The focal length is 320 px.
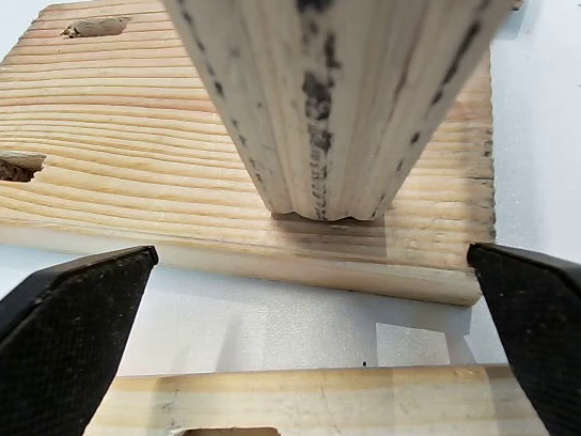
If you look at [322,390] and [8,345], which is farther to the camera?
[322,390]

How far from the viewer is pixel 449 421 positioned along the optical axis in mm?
85

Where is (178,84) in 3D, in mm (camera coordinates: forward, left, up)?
(154, 51, 61)

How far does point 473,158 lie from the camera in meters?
0.111

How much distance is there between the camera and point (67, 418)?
64mm

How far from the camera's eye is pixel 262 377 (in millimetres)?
97

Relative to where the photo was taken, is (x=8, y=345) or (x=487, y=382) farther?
(x=487, y=382)

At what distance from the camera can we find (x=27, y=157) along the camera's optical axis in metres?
0.147

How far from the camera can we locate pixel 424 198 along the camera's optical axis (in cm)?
10.7

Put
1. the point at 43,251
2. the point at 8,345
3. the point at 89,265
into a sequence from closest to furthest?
the point at 8,345 → the point at 89,265 → the point at 43,251

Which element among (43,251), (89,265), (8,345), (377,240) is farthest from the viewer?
(43,251)

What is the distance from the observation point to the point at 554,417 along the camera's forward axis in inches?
2.45

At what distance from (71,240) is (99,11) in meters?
0.139

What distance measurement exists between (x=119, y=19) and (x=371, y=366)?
21.5cm

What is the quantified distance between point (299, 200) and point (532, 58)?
0.155 meters

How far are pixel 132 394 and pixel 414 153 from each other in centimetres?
10.8

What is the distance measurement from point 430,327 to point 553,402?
0.050 m

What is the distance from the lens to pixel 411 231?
102mm

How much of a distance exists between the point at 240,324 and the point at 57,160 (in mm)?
105

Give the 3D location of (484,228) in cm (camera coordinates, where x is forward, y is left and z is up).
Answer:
(10.0, -6.1, -0.3)

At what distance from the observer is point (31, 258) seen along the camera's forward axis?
153mm

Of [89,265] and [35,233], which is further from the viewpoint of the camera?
[35,233]

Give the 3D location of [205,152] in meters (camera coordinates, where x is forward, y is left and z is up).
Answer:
(0.130, 0.034, 0.026)
